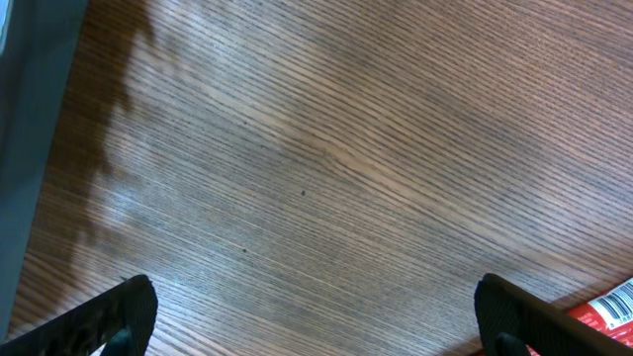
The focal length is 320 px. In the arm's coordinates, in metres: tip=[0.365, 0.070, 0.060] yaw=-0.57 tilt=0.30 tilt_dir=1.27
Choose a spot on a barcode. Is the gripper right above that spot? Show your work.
Barcode: pixel (614, 303)
Where the gripper would land: (327, 220)
Gap right in the image ≈ 0.142 m
Gap up in the image ≈ -0.037 m
Image right, in the arm's axes = (cos(yaw), sin(yaw)) = (cos(-0.57), sin(-0.57)) = (0.842, -0.540)
Image up, in the arm's axes = (-sin(yaw), cos(yaw)) = (0.540, 0.842)
Move = gap right × image right + gap up × image up = 0.142 × (0.842, -0.540) + (-0.037) × (0.540, 0.842) = (0.100, -0.108) m
Target = tip + move = (0.365, 0.070) + (0.100, -0.108) = (0.465, -0.038) m
Length of the move = √(0.100² + (-0.108)²) = 0.147 m
Lined up (within 0.02 m)? 0.147 ≥ 0.02, so no
